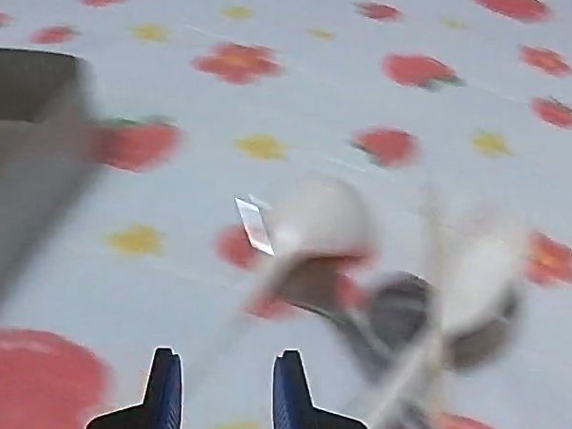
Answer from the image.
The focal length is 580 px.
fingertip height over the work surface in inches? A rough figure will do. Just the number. 3
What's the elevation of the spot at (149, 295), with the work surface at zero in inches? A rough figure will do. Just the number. 0
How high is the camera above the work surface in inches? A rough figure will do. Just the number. 8
